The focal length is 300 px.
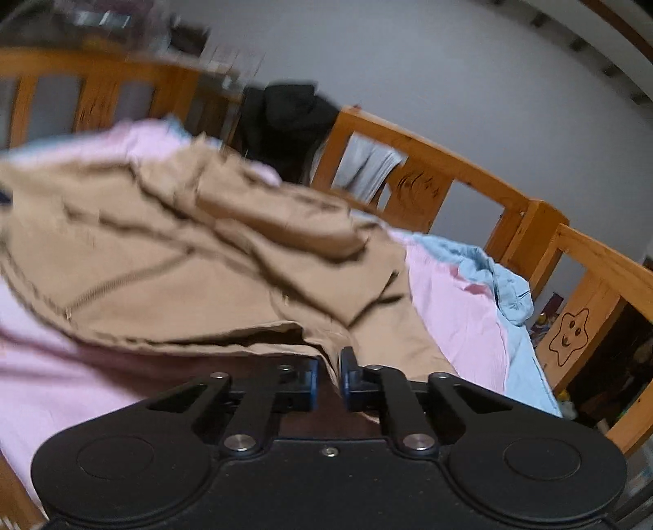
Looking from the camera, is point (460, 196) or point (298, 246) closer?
point (298, 246)

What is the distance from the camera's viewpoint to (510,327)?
0.478 m

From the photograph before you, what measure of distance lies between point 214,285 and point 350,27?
100.75 inches

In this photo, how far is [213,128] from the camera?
39.44 inches

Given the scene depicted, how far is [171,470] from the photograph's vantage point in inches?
1.69

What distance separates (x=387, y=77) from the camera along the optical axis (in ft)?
6.267

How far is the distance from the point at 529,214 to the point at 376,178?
614 millimetres

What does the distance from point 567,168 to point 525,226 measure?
1948 mm

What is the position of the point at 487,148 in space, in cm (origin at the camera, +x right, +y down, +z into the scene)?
(115.6, -98.2, 189.2)

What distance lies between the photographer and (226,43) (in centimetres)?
209.7

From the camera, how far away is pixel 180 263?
0.291m

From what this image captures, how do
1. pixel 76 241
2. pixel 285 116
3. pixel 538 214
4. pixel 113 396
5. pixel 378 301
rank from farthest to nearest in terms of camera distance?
pixel 285 116, pixel 538 214, pixel 378 301, pixel 76 241, pixel 113 396

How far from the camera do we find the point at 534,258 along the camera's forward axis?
1.929ft

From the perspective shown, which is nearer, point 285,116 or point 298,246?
point 298,246

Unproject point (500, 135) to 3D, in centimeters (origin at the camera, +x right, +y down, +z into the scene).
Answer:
(125.6, -108.4, 182.2)

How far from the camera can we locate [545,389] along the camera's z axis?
13.92 inches

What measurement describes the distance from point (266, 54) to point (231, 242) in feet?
8.602

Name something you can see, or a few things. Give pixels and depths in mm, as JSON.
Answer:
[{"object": "wall", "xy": [449, 73], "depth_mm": 1762}, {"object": "light blue blanket", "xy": [506, 285], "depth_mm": 545}]
